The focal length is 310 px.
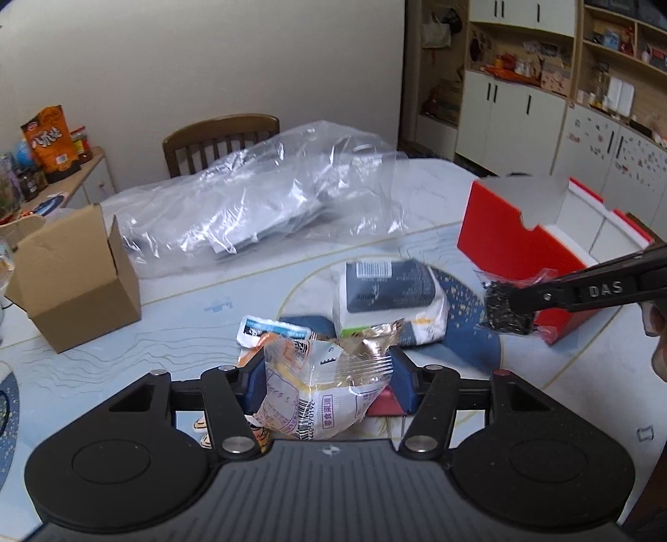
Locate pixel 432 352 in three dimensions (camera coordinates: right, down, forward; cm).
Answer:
(10.3, 7.6, 30.0)

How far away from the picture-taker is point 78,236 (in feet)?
0.849

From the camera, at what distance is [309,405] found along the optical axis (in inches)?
5.29

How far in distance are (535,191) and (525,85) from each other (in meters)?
1.975

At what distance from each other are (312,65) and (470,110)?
5.809ft

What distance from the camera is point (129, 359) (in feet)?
0.936

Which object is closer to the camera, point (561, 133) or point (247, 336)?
point (247, 336)

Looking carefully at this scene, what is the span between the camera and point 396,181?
606mm

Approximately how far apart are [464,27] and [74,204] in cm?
322.4

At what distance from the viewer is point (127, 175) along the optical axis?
1.001 metres

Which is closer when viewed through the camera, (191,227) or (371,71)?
(191,227)

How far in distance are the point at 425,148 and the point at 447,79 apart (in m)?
0.782

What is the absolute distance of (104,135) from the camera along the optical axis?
0.858m

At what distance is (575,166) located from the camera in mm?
1459

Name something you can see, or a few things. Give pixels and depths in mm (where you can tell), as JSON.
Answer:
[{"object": "wooden chair", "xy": [221, 141], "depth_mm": 1093}, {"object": "brown cardboard box", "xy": [75, 274], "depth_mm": 257}, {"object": "large crumpled clear plastic bag", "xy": [258, 212]}, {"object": "dark label", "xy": [387, 292], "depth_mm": 288}, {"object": "clear-wrapped yellow snack packet", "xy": [322, 396]}]

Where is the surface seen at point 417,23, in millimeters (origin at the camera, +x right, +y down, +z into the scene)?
(837, -2464, 2181)

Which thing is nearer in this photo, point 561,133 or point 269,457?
point 269,457

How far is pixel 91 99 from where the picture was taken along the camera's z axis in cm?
74.6
